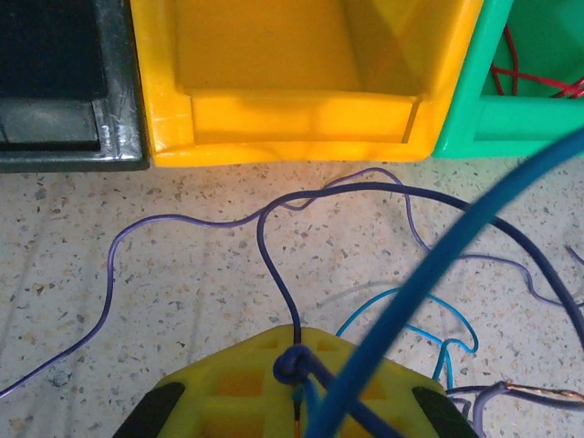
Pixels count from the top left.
- does pixel x=41, y=87 sit closer to the lens than pixel x=255, y=261 does
Options: No | Yes
- Yes
- Tell me how far into the scene pixel x=377, y=190 sits, measured from the camera.
Options: 31.5 cm | 18.3 cm | 10.7 cm | 54.2 cm
- 18.3 cm
- Report the depth value at pixel x=201, y=66.
Options: 27.4 cm | 17.5 cm
- 17.5 cm
- Can you tell how far pixel x=301, y=59 is from the camera?
Options: 8.2 cm | 19.2 cm | 12.6 cm | 29.4 cm
- 19.2 cm
- From this vantage point, how far off is pixel x=364, y=226?
Options: 17.5 cm | 25.9 cm
- 17.5 cm
- What's the camera depth reading for pixel x=494, y=26?
Options: 7.5 cm | 13.3 cm
- 13.3 cm
